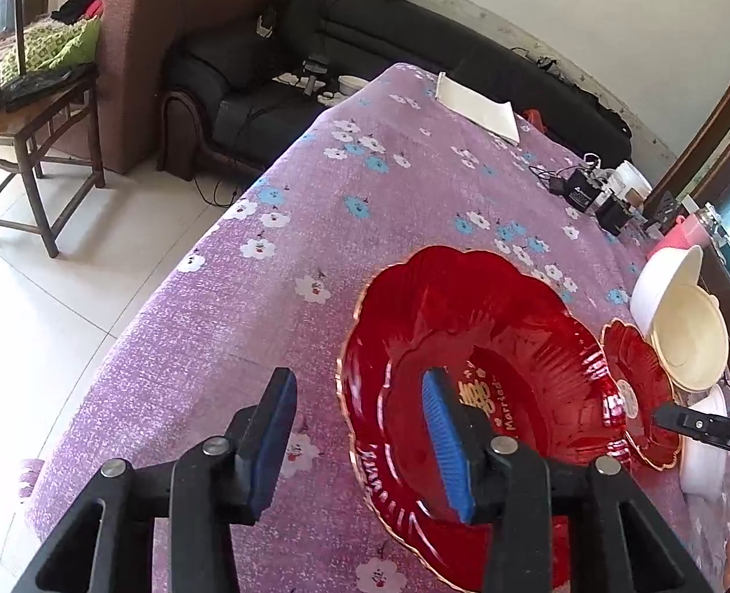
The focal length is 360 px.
Seen from the camera, point (378, 576) lies at a depth of 12.4 cm.
Checking point (93, 192) against point (491, 222), the one with less depth is point (491, 222).
When point (484, 510) and point (412, 559) are compared by distance to the camera, the closer is point (484, 510).
The distance from the camera to point (233, 294) is 18.5 cm.
In camera coordinates, point (574, 52) has a depth of 123.5 cm.
